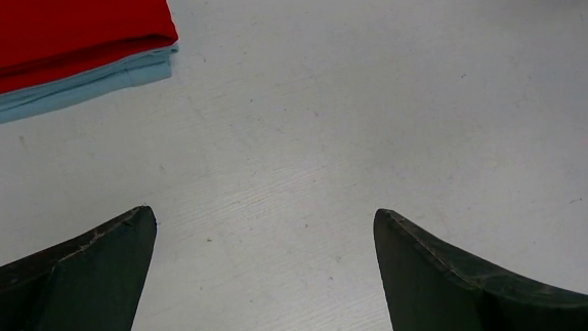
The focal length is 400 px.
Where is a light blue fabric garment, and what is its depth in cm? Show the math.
Location: (147, 67)
Opposite edges: (64, 79), (71, 105)
Size in the image = √((71 − 64)² + (105 − 79)²) = 27 px
Actual size ≈ 2.5 cm
Depth = focal length × actual size / size in the image = 400 × 2.5 / 27 = 37.0 cm
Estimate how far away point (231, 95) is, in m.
0.408
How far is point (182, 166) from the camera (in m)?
0.380
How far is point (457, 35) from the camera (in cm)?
49.5
